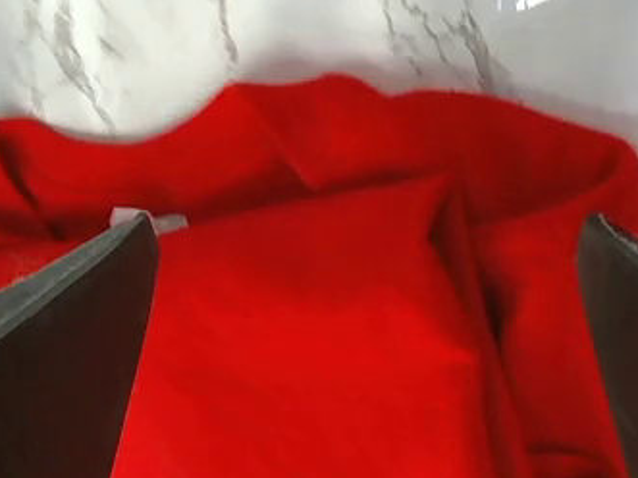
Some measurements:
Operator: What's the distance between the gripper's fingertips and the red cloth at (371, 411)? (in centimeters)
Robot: 6.1
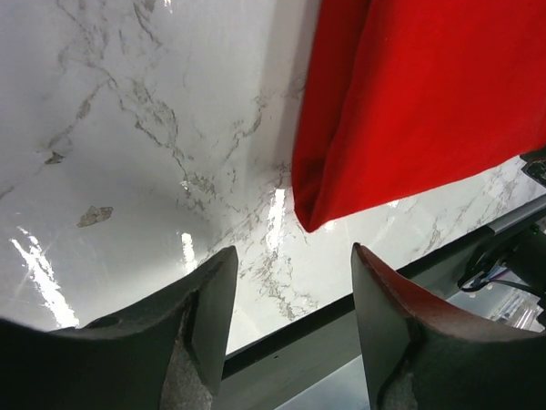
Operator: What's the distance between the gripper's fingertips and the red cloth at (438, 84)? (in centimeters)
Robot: 8.9
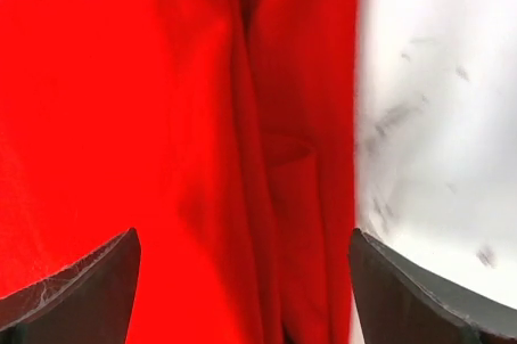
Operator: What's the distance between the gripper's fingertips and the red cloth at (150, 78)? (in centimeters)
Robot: 6.4
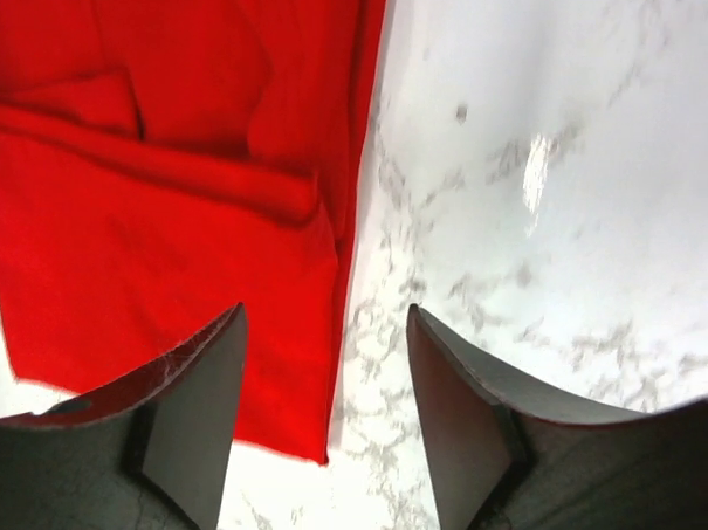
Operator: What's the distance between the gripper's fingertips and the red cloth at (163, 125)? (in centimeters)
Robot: 12.2
